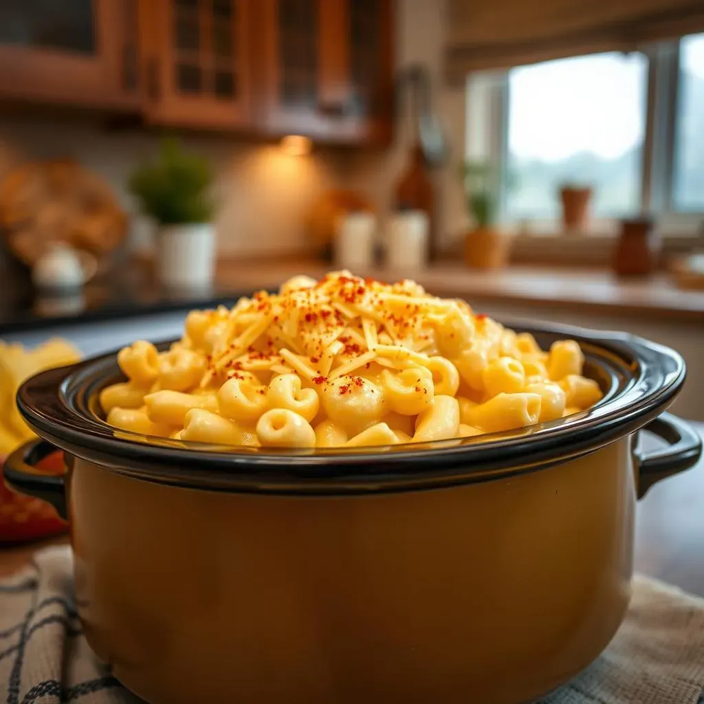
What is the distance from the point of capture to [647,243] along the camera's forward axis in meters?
2.24

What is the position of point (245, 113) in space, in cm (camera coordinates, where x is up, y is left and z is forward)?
(79, 35, 251)

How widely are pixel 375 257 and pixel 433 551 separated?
113 inches

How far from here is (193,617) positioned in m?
0.38

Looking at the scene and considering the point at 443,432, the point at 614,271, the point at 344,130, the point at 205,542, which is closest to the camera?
the point at 205,542

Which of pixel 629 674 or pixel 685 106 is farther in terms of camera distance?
pixel 685 106

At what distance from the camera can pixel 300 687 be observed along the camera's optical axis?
376mm

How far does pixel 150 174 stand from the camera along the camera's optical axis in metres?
2.22

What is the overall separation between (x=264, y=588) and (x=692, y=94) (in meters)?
2.58

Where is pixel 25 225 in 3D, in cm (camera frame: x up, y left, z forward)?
(38, 97, 225)

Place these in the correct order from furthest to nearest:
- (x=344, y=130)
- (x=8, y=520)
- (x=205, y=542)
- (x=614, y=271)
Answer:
(x=344, y=130), (x=614, y=271), (x=8, y=520), (x=205, y=542)

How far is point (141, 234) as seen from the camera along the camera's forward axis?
270cm

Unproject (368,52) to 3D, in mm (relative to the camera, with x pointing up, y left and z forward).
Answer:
(1156, -62, 2916)

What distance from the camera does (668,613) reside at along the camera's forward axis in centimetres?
54

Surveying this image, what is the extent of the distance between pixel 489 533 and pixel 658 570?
0.32 metres

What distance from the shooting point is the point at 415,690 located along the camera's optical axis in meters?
0.38

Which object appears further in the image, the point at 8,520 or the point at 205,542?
the point at 8,520

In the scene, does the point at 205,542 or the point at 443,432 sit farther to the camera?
the point at 443,432

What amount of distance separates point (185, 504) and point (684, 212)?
2535mm

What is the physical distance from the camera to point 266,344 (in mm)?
553

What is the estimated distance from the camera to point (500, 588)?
385mm

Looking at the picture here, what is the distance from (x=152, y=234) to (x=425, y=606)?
2516 mm

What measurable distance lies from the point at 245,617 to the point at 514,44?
8.97ft
